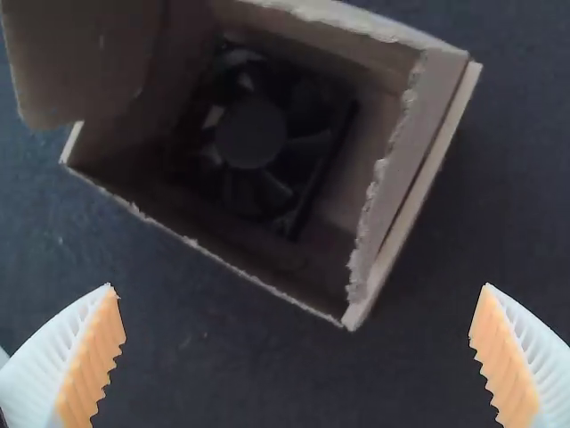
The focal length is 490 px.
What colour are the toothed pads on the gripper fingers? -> The toothed pads are a light orange.
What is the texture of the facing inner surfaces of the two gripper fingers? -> Ridged, with saw-like teeth
distance camera the fan at 258,147 -> The fan at 258,147 sits about 0.270 m away.
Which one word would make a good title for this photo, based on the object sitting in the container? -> Fan
